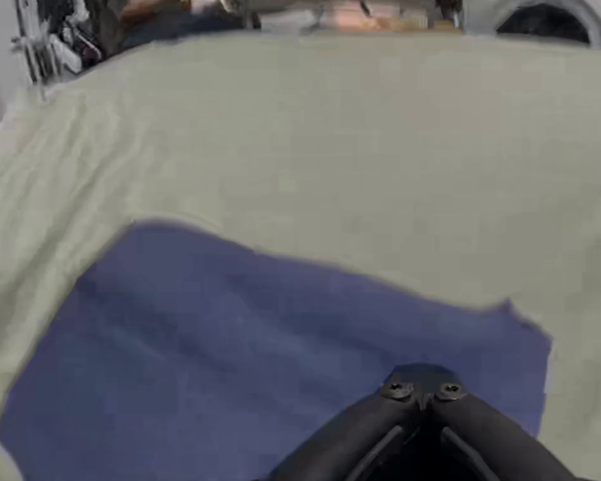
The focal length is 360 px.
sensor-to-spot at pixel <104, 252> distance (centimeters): 25.7
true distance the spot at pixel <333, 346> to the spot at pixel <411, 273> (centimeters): 6.4
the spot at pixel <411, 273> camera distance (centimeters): 19.4
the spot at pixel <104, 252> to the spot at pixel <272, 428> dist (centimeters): 19.2
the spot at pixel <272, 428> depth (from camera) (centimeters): 13.8
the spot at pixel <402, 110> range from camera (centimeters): 35.6
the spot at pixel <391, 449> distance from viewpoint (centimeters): 7.4
